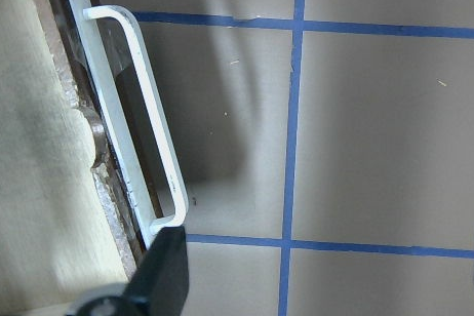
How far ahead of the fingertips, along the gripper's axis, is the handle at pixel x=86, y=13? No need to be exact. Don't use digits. Seven inches
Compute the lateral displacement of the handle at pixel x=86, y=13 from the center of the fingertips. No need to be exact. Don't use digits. Left by six inches
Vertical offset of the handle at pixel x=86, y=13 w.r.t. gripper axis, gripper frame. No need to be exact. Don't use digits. Up by three inches
